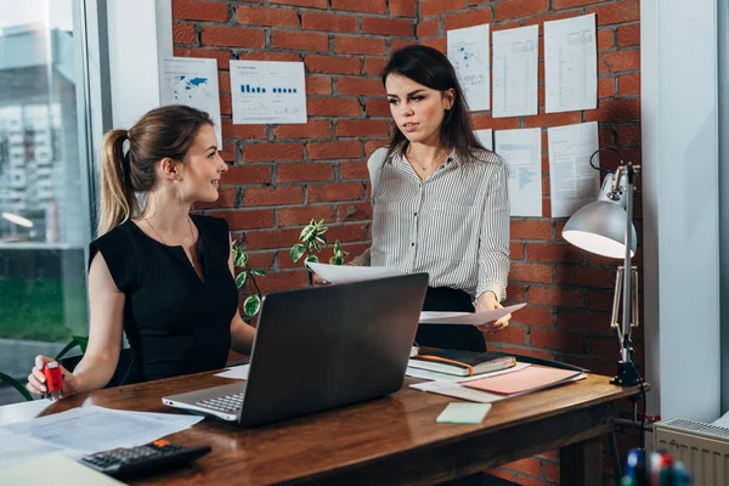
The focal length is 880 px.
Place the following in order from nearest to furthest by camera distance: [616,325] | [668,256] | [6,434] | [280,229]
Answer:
[6,434] < [616,325] < [668,256] < [280,229]

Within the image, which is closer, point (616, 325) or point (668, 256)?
point (616, 325)

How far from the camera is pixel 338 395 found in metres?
1.72

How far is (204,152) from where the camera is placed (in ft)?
7.98

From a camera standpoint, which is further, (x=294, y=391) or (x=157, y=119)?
(x=157, y=119)

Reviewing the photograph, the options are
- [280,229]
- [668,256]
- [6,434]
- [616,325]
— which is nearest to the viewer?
[6,434]

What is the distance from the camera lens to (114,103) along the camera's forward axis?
311 centimetres

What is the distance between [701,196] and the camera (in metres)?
2.88

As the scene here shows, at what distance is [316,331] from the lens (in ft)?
5.24

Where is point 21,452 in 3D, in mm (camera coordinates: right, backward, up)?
(-569, -1454, -348)

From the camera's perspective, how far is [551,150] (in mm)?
3135

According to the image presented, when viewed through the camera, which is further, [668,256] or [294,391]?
[668,256]

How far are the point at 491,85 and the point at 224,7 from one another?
105 centimetres

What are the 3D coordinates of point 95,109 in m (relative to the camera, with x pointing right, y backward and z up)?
(-0.96, -3.13, 0.47)

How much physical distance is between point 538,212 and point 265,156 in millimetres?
1033

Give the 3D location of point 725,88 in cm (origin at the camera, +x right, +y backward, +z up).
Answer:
(120, -291, 51)

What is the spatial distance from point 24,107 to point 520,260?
72.8 inches

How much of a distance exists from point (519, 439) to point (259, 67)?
2.00 m

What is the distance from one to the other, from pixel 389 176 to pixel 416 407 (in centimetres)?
134

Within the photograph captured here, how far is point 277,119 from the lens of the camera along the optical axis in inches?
130

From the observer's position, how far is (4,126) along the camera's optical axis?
2.95 meters

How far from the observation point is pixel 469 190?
2.81 metres

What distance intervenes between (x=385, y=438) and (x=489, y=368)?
58 centimetres
